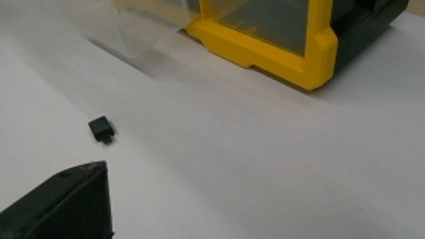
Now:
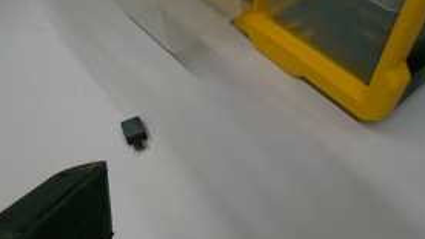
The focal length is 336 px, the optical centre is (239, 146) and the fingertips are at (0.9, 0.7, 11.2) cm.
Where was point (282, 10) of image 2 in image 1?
[227, 14]
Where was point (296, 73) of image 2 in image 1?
[247, 64]
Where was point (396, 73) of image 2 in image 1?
[323, 36]
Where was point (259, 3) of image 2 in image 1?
[205, 11]
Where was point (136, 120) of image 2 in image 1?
[102, 119]
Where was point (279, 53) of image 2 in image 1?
[229, 49]
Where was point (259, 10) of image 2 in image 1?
[206, 16]
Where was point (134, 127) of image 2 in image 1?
[101, 125]
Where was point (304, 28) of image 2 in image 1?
[248, 25]
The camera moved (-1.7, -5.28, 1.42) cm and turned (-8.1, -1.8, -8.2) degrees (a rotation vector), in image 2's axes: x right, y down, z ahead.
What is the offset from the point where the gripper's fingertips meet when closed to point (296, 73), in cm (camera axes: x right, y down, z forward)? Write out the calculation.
Same point in image 1: (247, 64)
Lens distortion: small
Without the rotation = (247, 64) rotated by (8.1, 1.8, 8.2) degrees = (274, 14)
Parallax in y = 14 - 73 = -59 px
Pixels from centre = 14 - 146 = -132 px
Depth = (focal length * move down - pixels from centre * move ahead) / parallax = (336 * (-5.28) - (-132) * 1.42) / (-59) = (-1774.08 - (-187.44)) / (-59) = -1586.64 / (-59) = 26.9 cm
Right of the camera = (x - centre x) * depth / focal length = (296 - 239) * 26.9 / 336 = 4.6 cm
Down from the camera = (y - centre y) * depth / focal length = (73 - 146) * 26.9 / 336 = -5.8 cm
Offset = (right, down, depth) - fingertips = (4.6, -5.8, 26.9) - (0.9, 0.7, 11.2) = (3.7, -6.5, 15.7) cm
If I closed now, would that point be between the fingertips? no
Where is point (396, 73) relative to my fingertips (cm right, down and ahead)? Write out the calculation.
Same point in image 1: (323, 36)
Lens distortion: small
Without the rotation = (323, 36) rotated by (8.1, 1.8, 8.2) degrees = (359, -6)
Parallax in y = -6 - 73 = -79 px
Pixels from centre = -6 - 146 = -152 px
Depth = (focal length * move down - pixels from centre * move ahead) / parallax = (336 * (-5.28) - (-152) * 1.42) / (-79) = (-1774.08 - (-215.84)) / (-79) = -1558.24 / (-79) = 19.7 cm
Right of the camera = (x - centre x) * depth / focal length = (396 - 239) * 19.7 / 336 = 9.2 cm
Down from the camera = (y - centre y) * depth / focal length = (73 - 146) * 19.7 / 336 = -4.3 cm
Offset = (right, down, depth) - fingertips = (9.2, -4.3, 19.7) - (0.9, 0.7, 11.2) = (8.3, -5.0, 8.5) cm
If I closed now, would that point be between the fingertips? no
